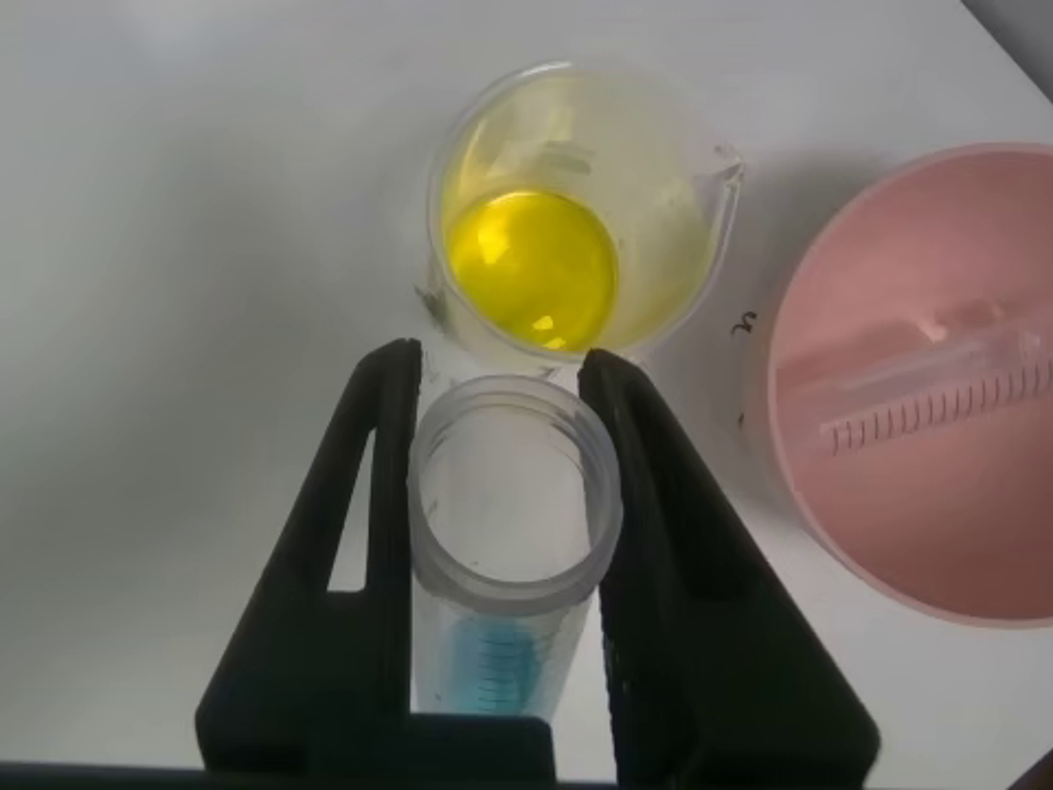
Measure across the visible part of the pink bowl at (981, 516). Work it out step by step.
Actual size ≈ 14.3 cm
Opposite edges: (945, 152), (945, 615)
Apparent size = 615 - 152 = 463 px
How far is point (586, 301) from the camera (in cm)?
28.7
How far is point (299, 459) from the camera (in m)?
0.289
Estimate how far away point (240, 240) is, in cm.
29.0
